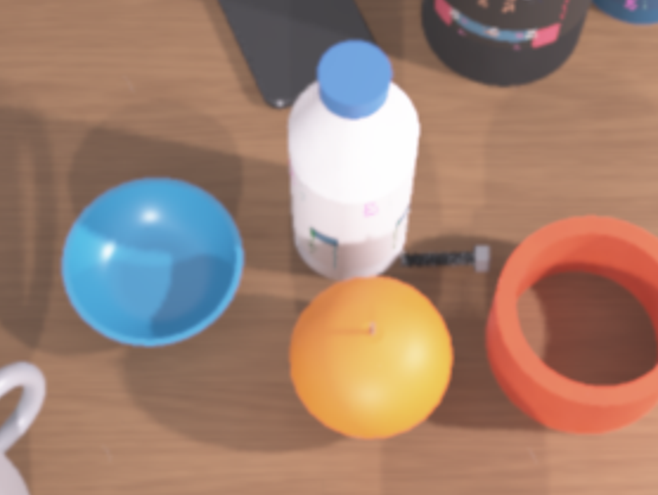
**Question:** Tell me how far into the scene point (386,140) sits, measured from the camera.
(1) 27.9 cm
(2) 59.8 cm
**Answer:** (2)

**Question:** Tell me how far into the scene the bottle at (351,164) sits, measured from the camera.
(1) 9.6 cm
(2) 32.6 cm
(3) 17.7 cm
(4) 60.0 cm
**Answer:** (4)

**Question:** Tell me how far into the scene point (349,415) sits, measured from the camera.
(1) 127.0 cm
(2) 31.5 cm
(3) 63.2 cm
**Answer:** (3)

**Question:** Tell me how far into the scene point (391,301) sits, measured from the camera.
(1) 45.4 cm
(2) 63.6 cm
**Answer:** (2)

